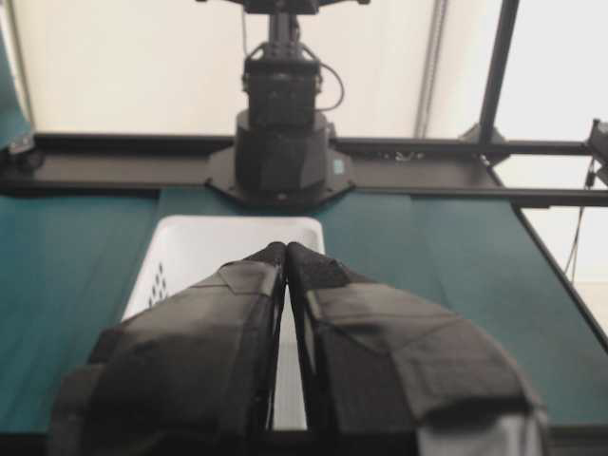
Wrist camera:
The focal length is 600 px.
<question>How far is pixel (55, 33) from me, looking through this camera?</question>
<answer>134 centimeters</answer>
<question>How far is pixel (545, 177) from me, looking through this camera?</question>
<answer>137 centimeters</answer>
<question>How far is pixel (575, 18) from me, looking through this camera?</question>
<answer>131 centimeters</answer>
